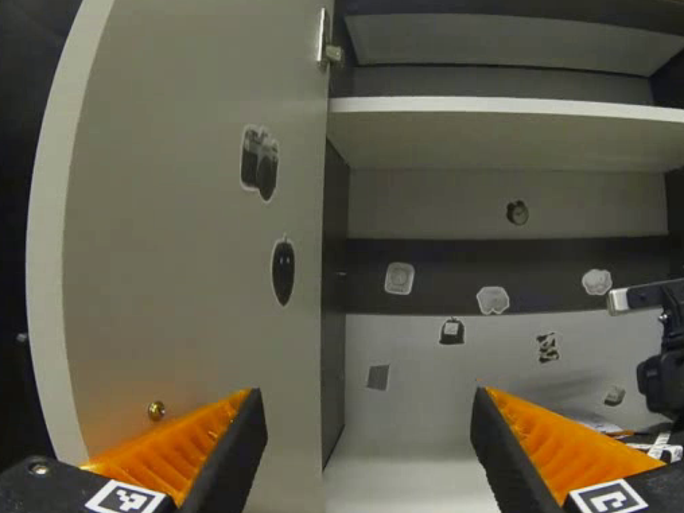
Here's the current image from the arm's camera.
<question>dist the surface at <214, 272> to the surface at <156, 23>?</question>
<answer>10.6 cm</answer>
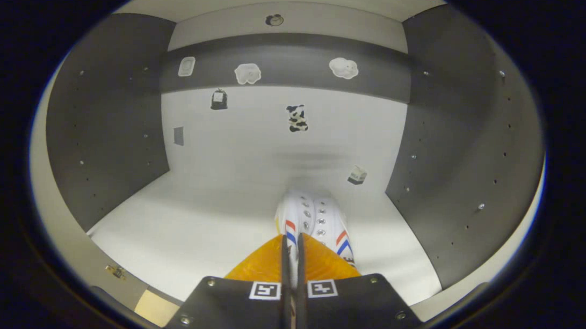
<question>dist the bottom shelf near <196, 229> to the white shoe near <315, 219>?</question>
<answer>15.9 cm</answer>
